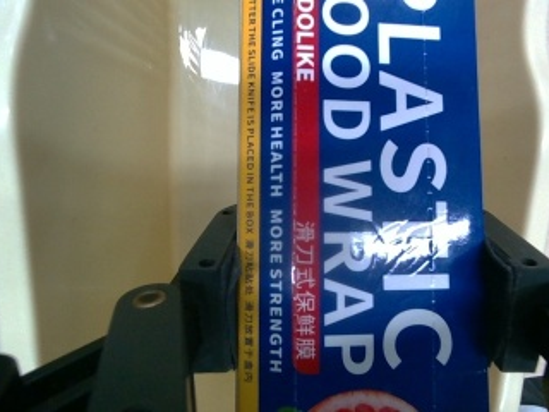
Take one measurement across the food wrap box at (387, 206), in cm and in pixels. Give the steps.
Real span ~ 5.3 cm
Endpoints: (239, 206), (481, 206)
Span in the image = 481 - 239 = 242 px
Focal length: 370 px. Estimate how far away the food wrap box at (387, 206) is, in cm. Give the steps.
Depth = focal length * real span / span in the image = 370 * 5.3 / 242 = 8.1 cm
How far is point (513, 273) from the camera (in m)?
0.072
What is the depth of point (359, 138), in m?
0.082
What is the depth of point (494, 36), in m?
0.140
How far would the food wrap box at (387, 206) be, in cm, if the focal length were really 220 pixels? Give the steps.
Depth = focal length * real span / span in the image = 220 * 5.3 / 242 = 4.8 cm
